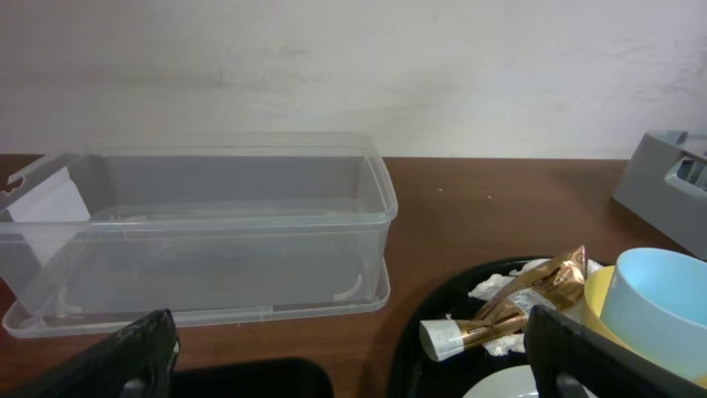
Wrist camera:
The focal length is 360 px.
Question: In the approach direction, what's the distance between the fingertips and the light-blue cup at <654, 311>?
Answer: 98 mm

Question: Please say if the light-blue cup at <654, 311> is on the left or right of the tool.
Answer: right

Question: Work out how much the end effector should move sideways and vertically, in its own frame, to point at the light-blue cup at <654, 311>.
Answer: right: 188 mm, then down: 87 mm

